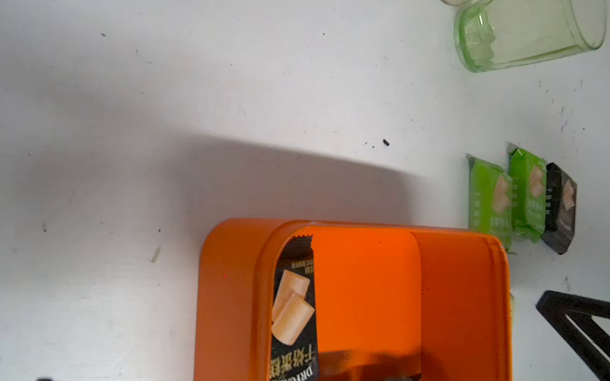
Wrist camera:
From the camera's viewpoint, is the surface at [458, 264] closer in than the surface at [50, 20]? (Y/N) -> N.
From the camera's viewpoint, is the surface at [17, 241] closer in than the surface at [351, 275]? (Y/N) -> Y.
From the camera's viewpoint, is the surface at [41, 104] closer in than the surface at [171, 313]? (Y/N) -> Y.
Along the viewing direction, how far away is the surface at [243, 365]? (Unit: m) -> 0.135
I need the actual distance from the surface at [458, 264] to the surface at [41, 104], not the on-screen one. (Unit: m) -> 0.267
how far away is the surface at [50, 20] from the surface at [17, 241]
(Unit: m) -> 0.091
how far is it the surface at [171, 313] to the surface at [351, 275]
(Unit: m) -> 0.125
